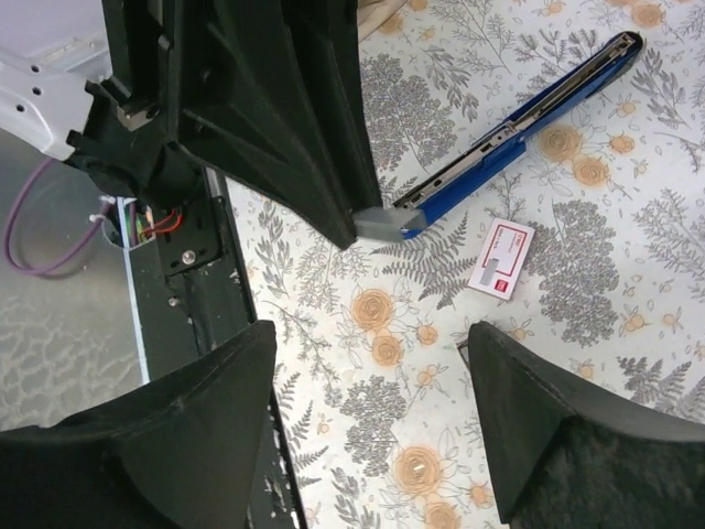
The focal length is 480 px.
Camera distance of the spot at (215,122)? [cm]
17.2 centimeters.
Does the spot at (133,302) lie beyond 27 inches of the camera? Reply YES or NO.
NO.
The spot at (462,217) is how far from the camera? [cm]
45.1 centimeters.
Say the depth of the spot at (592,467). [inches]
2.4 inches.
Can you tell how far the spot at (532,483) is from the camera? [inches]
3.4 inches.
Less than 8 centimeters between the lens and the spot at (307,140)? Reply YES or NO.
NO.
